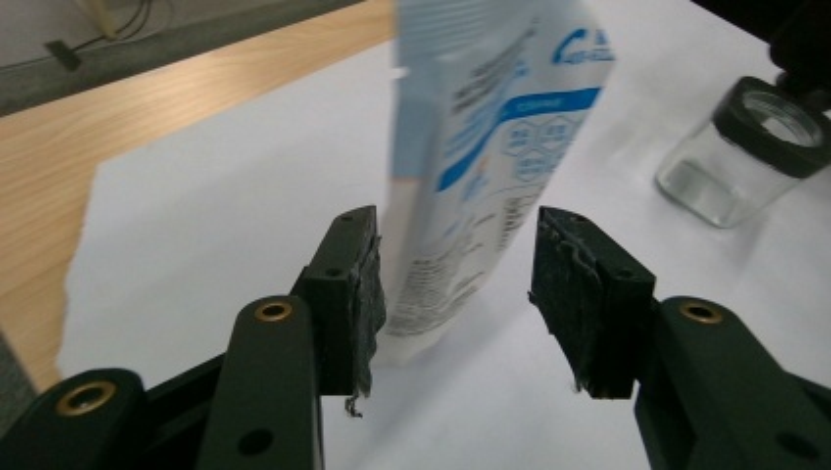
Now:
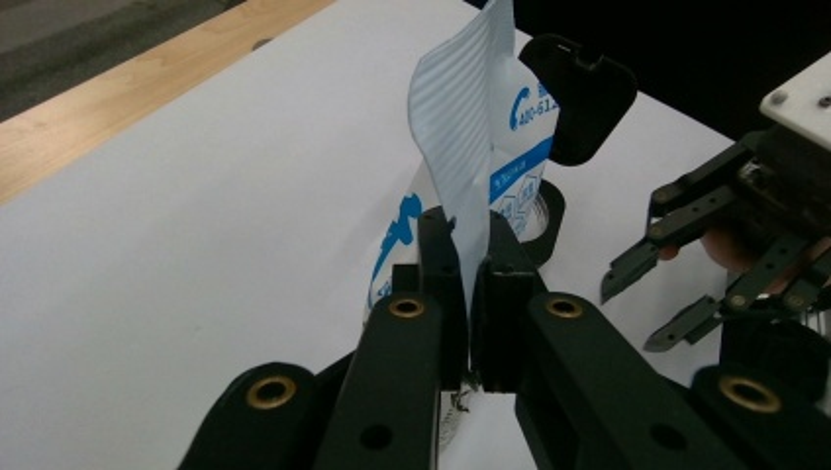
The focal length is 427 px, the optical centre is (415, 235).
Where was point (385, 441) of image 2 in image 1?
on the gripper
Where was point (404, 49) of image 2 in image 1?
[622, 18]
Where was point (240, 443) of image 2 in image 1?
on the gripper
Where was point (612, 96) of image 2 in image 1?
out of view
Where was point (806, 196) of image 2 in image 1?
out of view
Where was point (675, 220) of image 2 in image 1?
out of view
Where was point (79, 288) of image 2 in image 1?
[389, 131]
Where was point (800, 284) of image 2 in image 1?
out of view
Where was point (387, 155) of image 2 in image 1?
[616, 93]
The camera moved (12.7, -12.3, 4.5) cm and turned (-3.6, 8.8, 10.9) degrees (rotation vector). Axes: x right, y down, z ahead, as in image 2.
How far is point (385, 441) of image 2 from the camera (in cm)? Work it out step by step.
Match in image 1: it moves with the camera, so can't triangulate
Depth ≈ 5.2 cm
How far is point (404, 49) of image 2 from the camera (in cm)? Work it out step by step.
Match in image 1: (622, 18)
Lens distortion: small
Without the rotation = (622, 18) rotated by (3.6, -8.8, -10.9) degrees = (507, -33)
Parallax in x = 507 - 404 = 103 px
Pixels from centre = 507 - 415 = 92 px
Depth = (focal length * move right - pixels from centre * move ahead) / parallax = (427 * 12.7 - 92 * 4.5) / 103 = (5422.9 - 414) / 103 = 5008.9 / 103 = 48.6 cm
